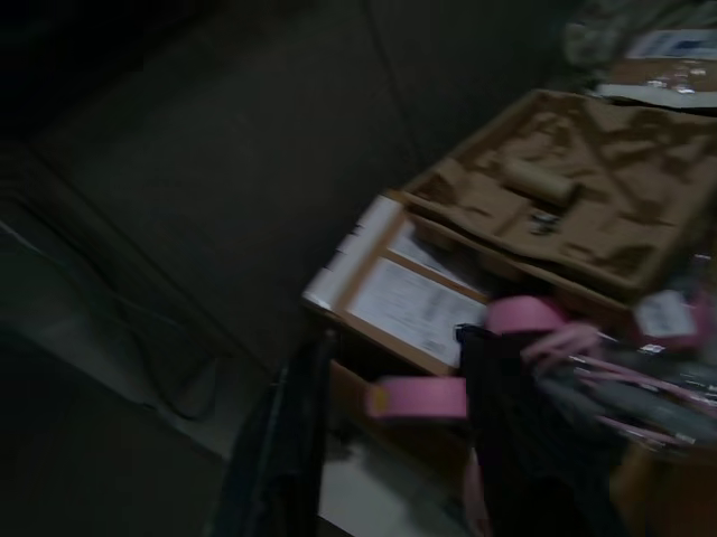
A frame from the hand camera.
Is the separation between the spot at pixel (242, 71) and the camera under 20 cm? No.
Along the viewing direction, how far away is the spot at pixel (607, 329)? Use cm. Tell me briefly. Around 37.1 cm.
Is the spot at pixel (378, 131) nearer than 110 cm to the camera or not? Yes.
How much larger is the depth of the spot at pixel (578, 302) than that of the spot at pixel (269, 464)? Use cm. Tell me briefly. Approximately 30.4 cm.
